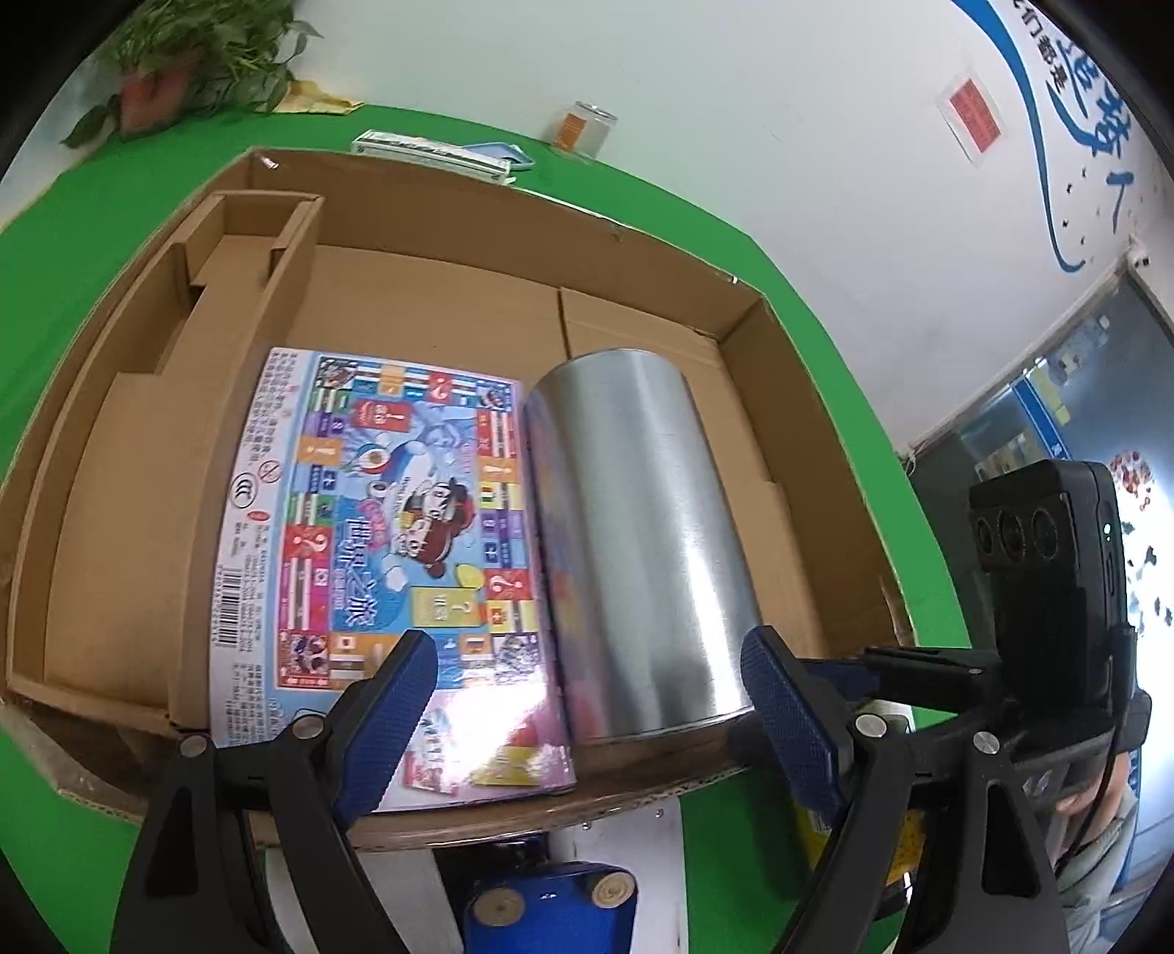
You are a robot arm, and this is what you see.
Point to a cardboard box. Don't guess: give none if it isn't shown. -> (800,469)
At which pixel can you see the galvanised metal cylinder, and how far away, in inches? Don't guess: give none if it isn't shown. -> (630,550), 6.6 inches
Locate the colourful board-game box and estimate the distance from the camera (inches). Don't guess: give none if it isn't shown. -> (375,558), 6.0 inches
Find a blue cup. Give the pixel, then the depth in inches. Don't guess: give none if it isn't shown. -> none
